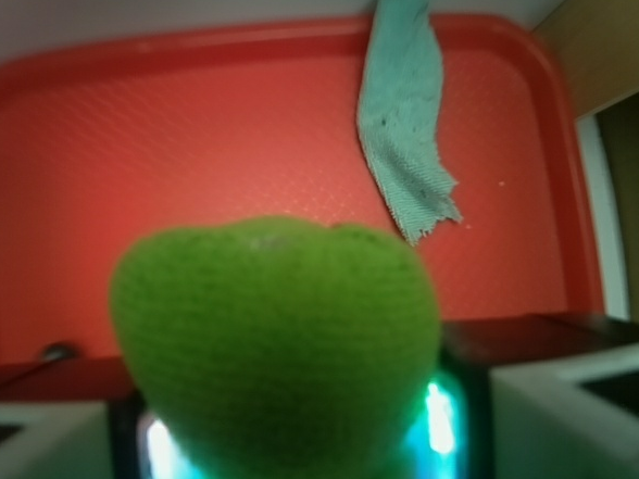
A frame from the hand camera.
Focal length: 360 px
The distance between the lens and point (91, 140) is 0.207 metres.
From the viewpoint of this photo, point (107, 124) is 0.209 metres away.
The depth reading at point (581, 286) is 0.225 metres.
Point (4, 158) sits 0.201 metres from the camera.
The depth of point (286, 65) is 0.223 metres.
